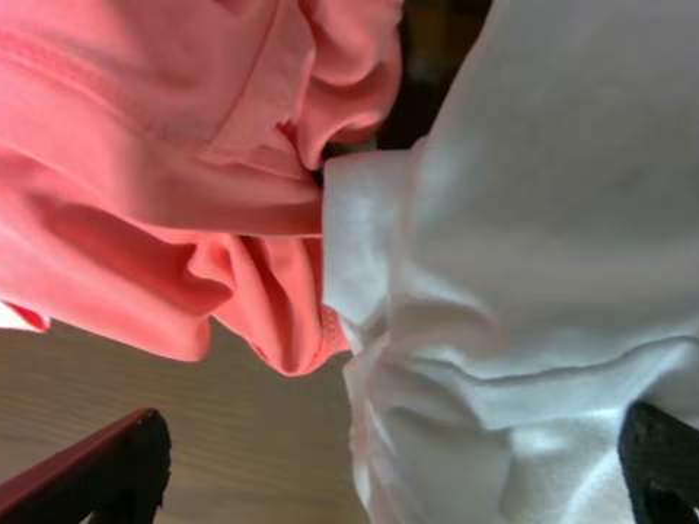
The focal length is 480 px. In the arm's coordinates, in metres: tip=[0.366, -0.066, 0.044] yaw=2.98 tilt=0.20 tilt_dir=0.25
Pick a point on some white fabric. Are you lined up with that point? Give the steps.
White fabric: pixel (587, 256)
Spot straight below the gripper: (382, 422)
Gap right in the picture ≈ 0.036 m
Gap up in the picture ≈ 0.032 m
Picture right, in the arm's axes = (cos(yaw), sin(yaw)) = (cos(2.98), sin(2.98)) = (-0.987, 0.161)
Picture up, in the arm's axes = (-sin(yaw), cos(yaw)) = (-0.161, -0.987)
Move = gap right * picture right + gap up * picture up = 0.036 * (-0.987, 0.161) + 0.032 * (-0.161, -0.987) = (-0.041, -0.026) m
Goal = tip + move = (0.366, -0.066) + (-0.041, -0.026) = (0.325, -0.092) m
Distance to move = sqrt((-0.041)^2 + (-0.026)^2) = 0.049 m
Lined up (within 0.02 m)? 0.049 >= 0.02, so no
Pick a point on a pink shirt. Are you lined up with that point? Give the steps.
Pink shirt: pixel (130, 121)
Spot straight below the gripper: (382, 422)
Gap right in the picture ≈ -0.044 m
Gap up in the picture ≈ 0.058 m
Picture right, in the arm's axes = (cos(yaw), sin(yaw)) = (cos(2.98), sin(2.98)) = (-0.987, 0.161)
Picture up, in the arm's axes = (-sin(yaw), cos(yaw)) = (-0.161, -0.987)
Move = gap right * picture right + gap up * picture up = -0.044 * (-0.987, 0.161) + 0.058 * (-0.161, -0.987) = (0.034, -0.064) m
Goal = tip + move = (0.366, -0.066) + (0.034, -0.064) = (0.400, -0.130) m
Distance to move = sqrt(0.034^2 + (-0.064)^2) = 0.072 m
Lined up (within 0.02 m)? 0.072 >= 0.02, so no
